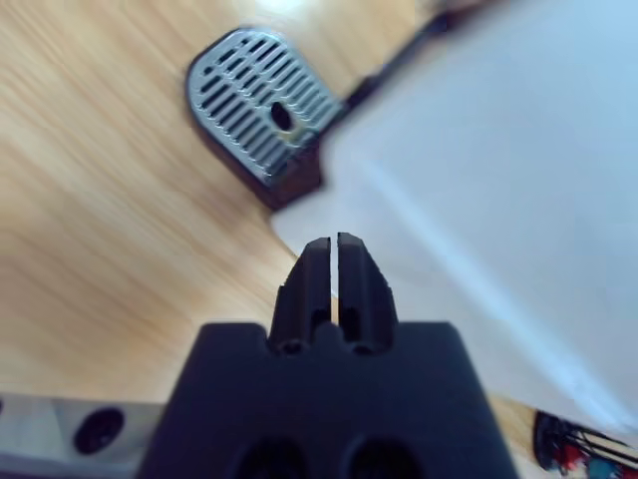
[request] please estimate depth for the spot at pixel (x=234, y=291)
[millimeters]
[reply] 203 millimeters
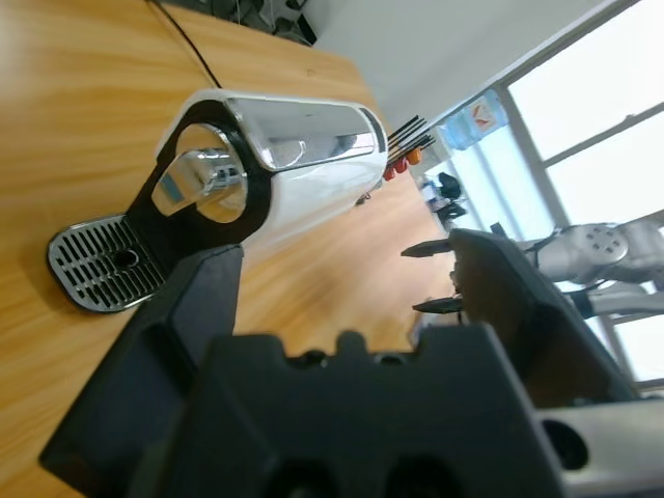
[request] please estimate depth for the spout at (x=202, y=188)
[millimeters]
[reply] 189 millimeters
